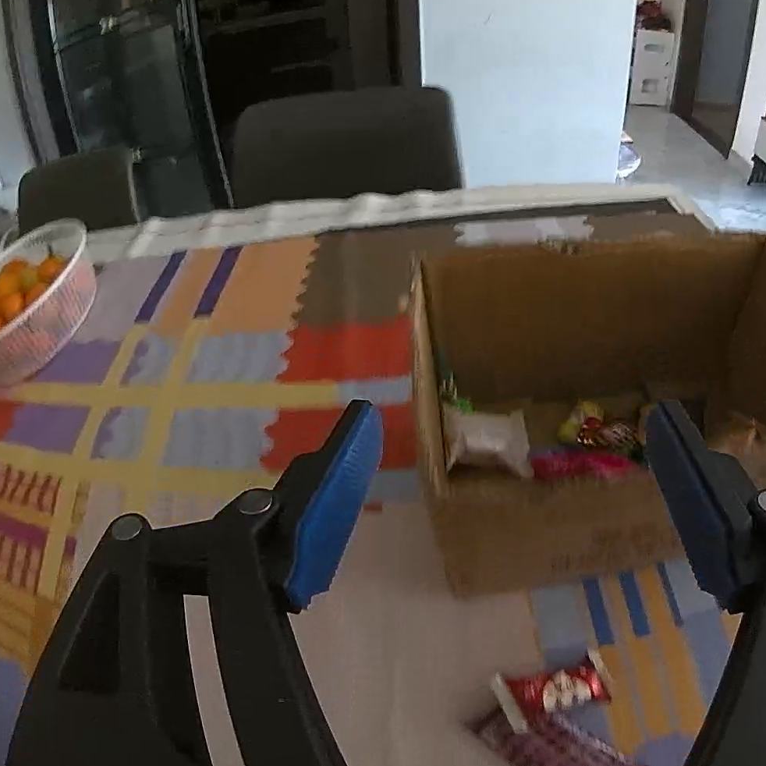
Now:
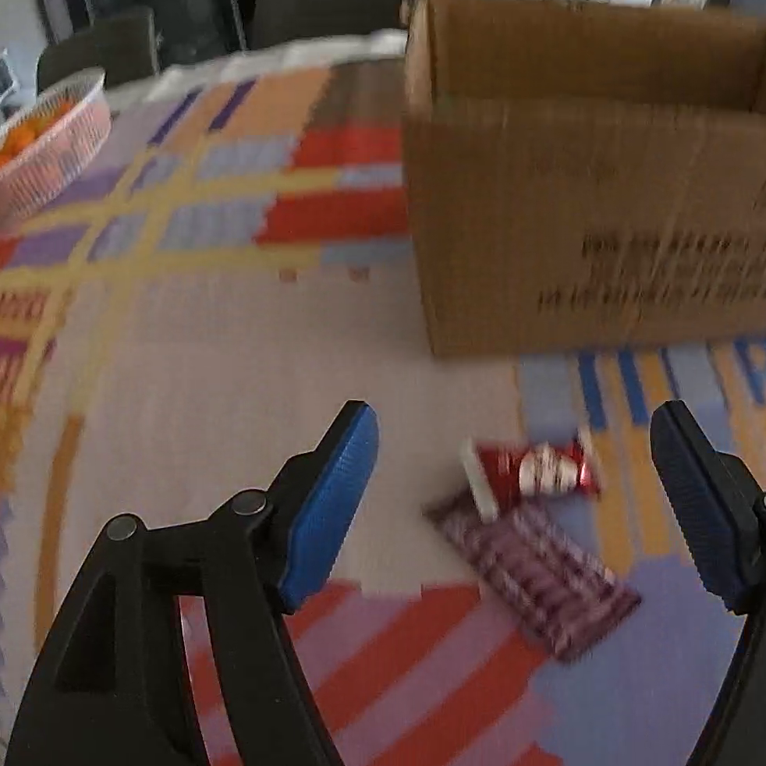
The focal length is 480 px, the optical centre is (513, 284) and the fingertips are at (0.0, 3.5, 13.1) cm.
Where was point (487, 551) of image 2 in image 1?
[520, 751]
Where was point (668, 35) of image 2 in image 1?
[663, 262]
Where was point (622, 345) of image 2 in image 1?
[623, 569]
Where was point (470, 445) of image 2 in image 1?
[499, 678]
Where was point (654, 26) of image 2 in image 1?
[648, 254]
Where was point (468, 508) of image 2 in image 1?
[501, 722]
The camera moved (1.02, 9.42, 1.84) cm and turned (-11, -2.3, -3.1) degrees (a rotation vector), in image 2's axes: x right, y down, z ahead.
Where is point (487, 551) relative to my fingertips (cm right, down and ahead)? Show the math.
In image 1: (520, 751)
Lens distortion: too large to triangulate
Estimated depth ≈ 18.7 cm
Right of the camera ≈ -1.2 cm
Down from the camera ≈ 11.7 cm
From the fingertips = (right, down, depth) − fingertips = (-1.2, 11.7, 18.7) − (0.0, 3.5, 13.1) = (-1.2, 8.2, 5.6) cm
Would closing now pinch that exact spot? no
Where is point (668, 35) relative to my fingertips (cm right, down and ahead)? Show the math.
In image 1: (663, 262)
Lens distortion: too large to triangulate
Estimated depth ≈ 25.7 cm
Right of the camera ≈ 9.6 cm
Down from the camera ≈ -15.4 cm
From the fingertips = (right, down, depth) − fingertips = (9.6, -15.4, 25.7) − (0.0, 3.5, 13.1) = (9.6, -18.9, 12.6) cm
Would closing now pinch that exact spot? no
